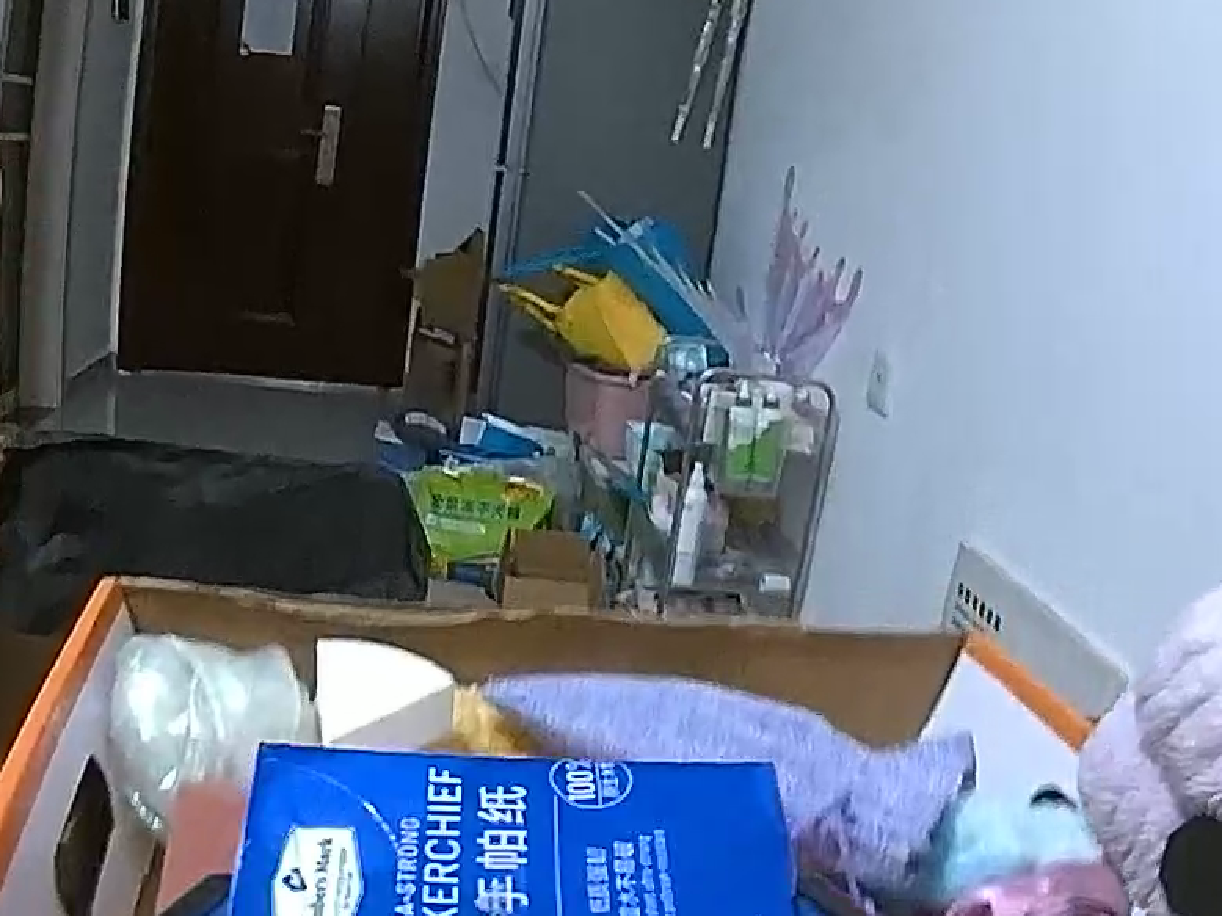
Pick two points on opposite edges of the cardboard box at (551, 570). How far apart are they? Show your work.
Actual span ~ 18.4 cm
Edge pixels: (504, 570), (601, 570)
Apparent span = 601 - 504 = 97 px
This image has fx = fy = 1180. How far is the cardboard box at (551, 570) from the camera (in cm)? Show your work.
Depth = focal length * actual span / apparent span = 1180 * 18.4 / 97 = 223.8 cm
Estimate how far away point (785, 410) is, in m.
1.895
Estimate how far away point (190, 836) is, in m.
0.261
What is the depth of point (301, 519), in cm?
115.7
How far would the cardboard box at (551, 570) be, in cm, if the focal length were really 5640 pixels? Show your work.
Depth = focal length * actual span / apparent span = 5640 * 18.4 / 97 = 1069.9 cm
